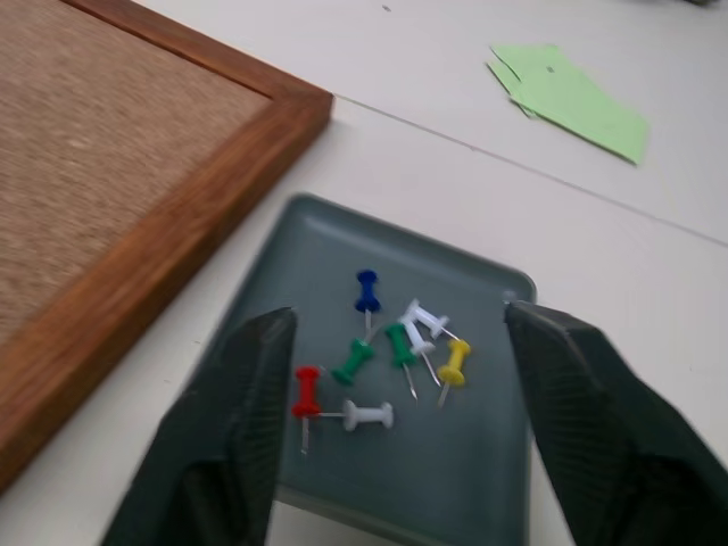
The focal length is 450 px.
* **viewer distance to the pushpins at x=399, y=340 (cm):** 14
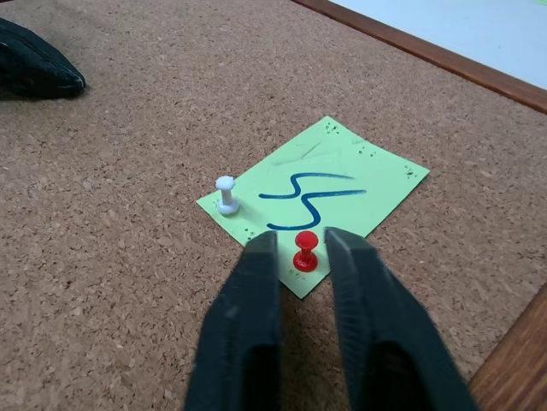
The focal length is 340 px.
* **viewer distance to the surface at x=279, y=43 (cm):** 20
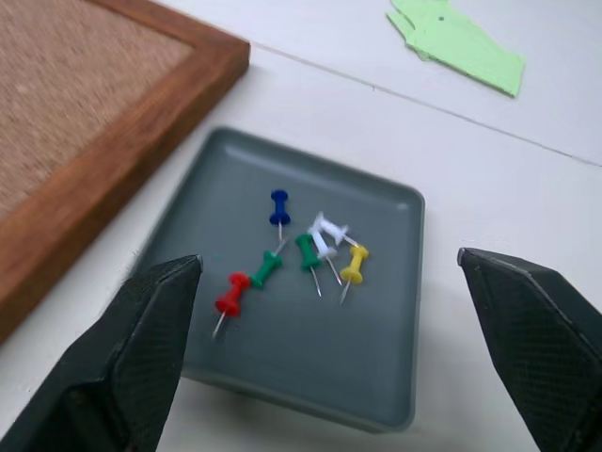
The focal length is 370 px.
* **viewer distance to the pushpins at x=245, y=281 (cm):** 13
